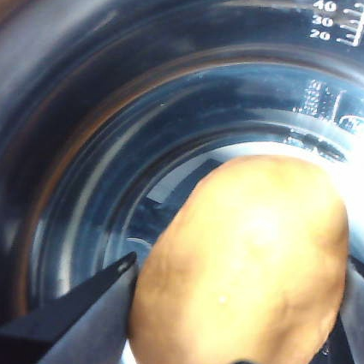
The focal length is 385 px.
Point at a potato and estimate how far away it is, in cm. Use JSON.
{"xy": [242, 265], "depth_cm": 9.7}
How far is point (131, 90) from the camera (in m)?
0.16
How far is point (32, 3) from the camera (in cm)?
11.3
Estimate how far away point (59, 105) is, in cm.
14.4
